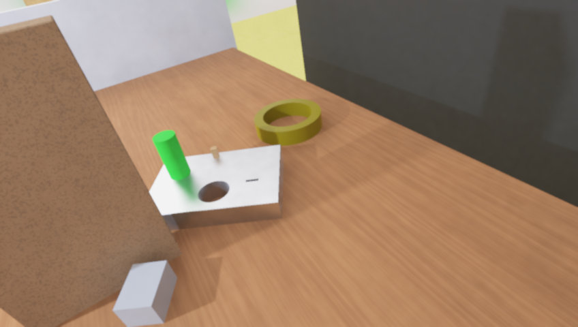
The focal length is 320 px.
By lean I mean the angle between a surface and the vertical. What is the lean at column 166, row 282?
0°

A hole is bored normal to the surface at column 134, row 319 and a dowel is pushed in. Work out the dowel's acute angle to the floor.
0°

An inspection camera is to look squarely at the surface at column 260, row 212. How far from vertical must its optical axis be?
90°

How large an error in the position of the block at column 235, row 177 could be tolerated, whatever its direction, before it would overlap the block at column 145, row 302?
63 millimetres

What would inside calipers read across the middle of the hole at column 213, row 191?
37 millimetres

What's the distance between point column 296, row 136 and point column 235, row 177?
121 millimetres

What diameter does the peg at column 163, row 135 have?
26 millimetres

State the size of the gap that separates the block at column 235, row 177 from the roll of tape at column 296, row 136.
35 millimetres

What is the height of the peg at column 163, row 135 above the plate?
56 millimetres

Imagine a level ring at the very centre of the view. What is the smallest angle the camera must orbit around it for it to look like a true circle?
54°

